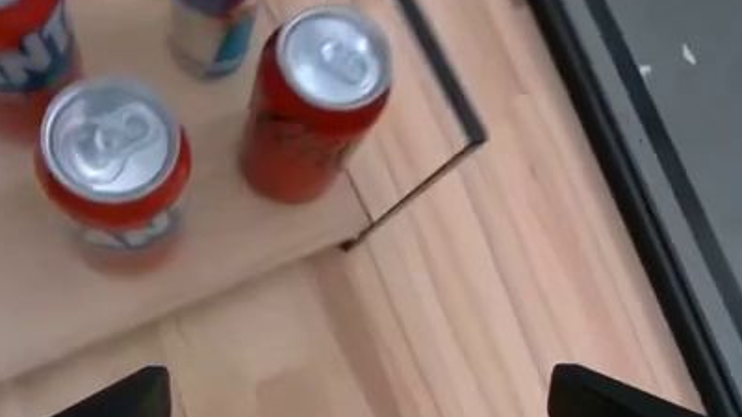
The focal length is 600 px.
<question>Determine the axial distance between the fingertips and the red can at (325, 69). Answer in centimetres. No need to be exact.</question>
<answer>20 centimetres</answer>
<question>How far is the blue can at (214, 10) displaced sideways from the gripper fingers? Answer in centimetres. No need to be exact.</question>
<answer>6 centimetres left</answer>
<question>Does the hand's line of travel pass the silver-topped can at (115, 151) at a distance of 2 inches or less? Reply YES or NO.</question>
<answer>NO</answer>
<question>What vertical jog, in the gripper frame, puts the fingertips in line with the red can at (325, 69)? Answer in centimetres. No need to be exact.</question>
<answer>5 centimetres up</answer>
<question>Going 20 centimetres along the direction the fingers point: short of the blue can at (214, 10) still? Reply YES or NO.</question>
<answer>YES</answer>
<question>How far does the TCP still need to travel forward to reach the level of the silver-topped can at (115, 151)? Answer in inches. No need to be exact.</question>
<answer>6 inches</answer>
